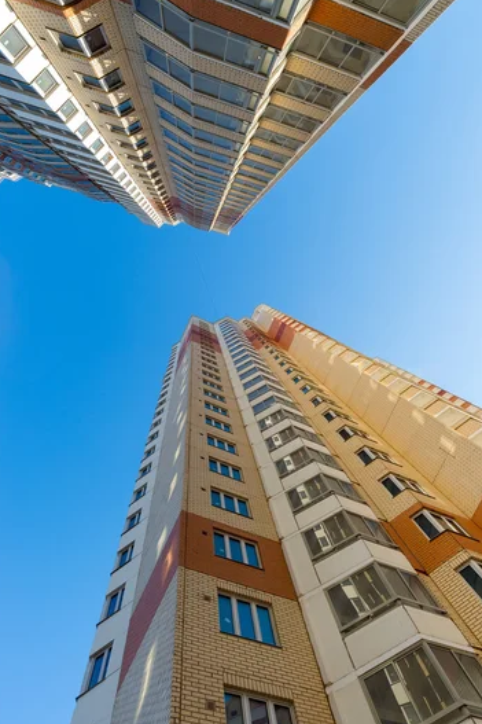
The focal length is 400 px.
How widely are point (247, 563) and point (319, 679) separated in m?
3.71

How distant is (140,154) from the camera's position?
30120 millimetres

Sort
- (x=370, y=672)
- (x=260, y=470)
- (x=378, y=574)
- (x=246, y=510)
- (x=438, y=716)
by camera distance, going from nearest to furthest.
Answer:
(x=438, y=716) < (x=370, y=672) < (x=378, y=574) < (x=246, y=510) < (x=260, y=470)

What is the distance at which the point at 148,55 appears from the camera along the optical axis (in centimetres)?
1649

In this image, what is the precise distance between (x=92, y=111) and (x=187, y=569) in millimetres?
25118

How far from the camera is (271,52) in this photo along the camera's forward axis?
1358cm

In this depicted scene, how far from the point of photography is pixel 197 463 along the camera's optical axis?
57.7 feet

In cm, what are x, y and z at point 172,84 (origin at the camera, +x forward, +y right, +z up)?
(1751, -305, 1239)

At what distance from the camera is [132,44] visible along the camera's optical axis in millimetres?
16490

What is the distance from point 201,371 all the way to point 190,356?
10.7 feet

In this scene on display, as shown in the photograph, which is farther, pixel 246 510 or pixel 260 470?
pixel 260 470

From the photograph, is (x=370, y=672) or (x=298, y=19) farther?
(x=298, y=19)

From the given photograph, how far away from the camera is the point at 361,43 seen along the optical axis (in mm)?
14585

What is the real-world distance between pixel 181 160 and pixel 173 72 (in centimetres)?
1200

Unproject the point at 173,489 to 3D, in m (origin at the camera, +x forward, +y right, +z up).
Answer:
(16.58, -2.74, -5.24)

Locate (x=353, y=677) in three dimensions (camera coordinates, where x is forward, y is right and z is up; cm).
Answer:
(935, 263, -734)

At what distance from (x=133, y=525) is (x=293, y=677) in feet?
41.6

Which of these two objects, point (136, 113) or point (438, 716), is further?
point (136, 113)

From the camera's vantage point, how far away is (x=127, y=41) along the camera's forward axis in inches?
648

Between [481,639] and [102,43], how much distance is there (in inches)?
995

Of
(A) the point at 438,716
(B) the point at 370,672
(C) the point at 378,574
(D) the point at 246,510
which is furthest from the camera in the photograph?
(D) the point at 246,510

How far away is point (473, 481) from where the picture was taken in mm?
17878

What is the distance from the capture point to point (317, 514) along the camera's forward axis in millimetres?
14595
